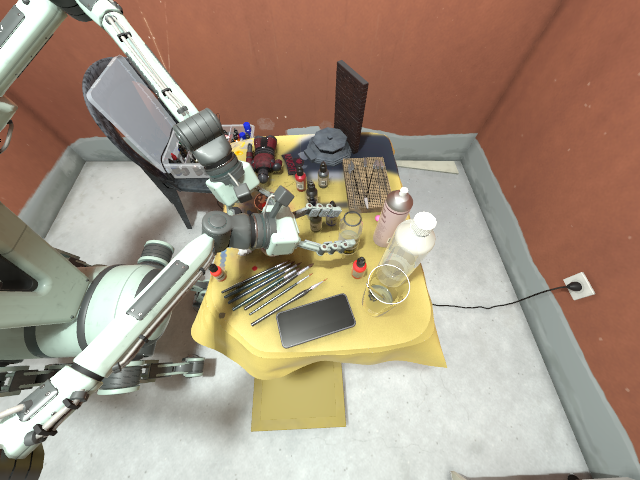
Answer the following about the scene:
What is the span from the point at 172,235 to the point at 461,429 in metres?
1.654

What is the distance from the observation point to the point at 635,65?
765 mm

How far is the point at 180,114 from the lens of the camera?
1.376 ft

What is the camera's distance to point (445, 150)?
1.619 meters

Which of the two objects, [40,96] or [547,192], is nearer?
[547,192]

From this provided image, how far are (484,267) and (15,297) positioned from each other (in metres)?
1.694

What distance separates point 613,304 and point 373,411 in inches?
36.23

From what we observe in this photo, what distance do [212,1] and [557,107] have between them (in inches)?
55.63

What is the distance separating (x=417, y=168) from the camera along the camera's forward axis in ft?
5.435

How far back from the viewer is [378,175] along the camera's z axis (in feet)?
2.341

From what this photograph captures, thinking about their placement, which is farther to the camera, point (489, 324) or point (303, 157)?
point (489, 324)

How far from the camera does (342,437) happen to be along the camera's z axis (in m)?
1.003

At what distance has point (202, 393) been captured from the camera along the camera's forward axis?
107.8cm

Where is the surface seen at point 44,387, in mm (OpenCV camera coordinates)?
(-274, 147, 254)

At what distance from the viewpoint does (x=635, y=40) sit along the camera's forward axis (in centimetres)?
76.3

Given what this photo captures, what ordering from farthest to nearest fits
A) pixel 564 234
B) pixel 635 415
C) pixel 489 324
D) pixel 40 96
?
pixel 40 96 → pixel 489 324 → pixel 564 234 → pixel 635 415

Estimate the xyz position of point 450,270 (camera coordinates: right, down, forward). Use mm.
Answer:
(680, 159, 1330)

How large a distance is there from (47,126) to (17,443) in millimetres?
1995

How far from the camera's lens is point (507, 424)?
1.018m

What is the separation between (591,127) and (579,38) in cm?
33.4

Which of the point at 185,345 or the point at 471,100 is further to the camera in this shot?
the point at 471,100

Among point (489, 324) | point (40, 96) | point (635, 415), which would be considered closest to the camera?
point (635, 415)

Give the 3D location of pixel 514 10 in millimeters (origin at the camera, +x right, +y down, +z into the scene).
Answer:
(764, -901, 1002)
